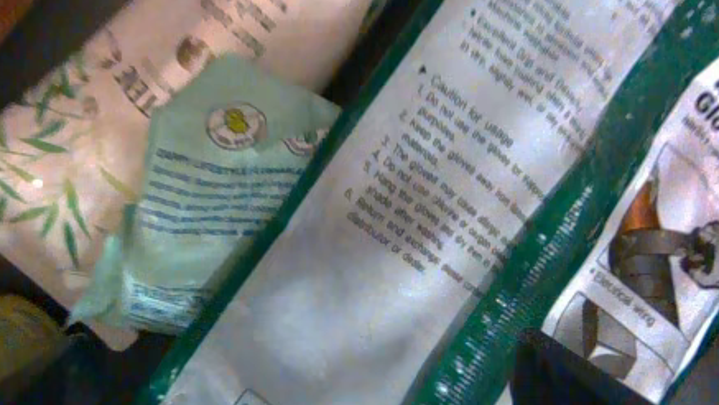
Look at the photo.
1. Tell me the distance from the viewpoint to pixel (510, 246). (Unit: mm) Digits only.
133
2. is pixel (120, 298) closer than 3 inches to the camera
No
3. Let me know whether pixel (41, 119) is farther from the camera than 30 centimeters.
No
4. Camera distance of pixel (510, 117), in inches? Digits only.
5
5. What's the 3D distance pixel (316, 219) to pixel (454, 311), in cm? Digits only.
4
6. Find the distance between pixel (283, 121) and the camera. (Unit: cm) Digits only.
13
